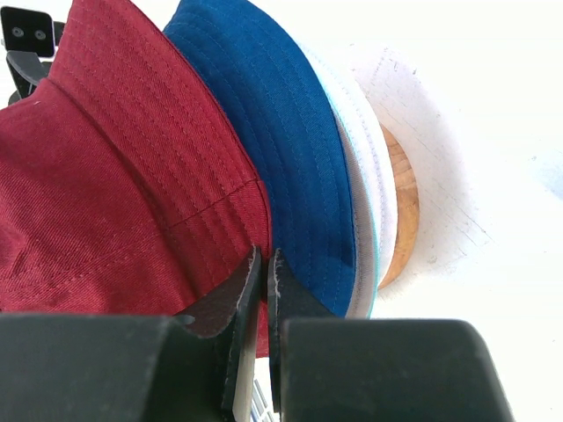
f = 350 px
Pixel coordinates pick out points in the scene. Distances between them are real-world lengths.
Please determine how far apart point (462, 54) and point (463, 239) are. About 10.9 centimetres apart.
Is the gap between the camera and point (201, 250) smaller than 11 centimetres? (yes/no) No.
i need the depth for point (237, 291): Close to 9.4 centimetres.
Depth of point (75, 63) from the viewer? It's roughly 15.2 centimetres from the lens.
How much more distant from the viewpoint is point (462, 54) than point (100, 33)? Depth difference is 5.2 centimetres.
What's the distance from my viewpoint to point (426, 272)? Somewhere near 23.7 centimetres.
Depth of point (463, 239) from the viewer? About 21.1 centimetres.
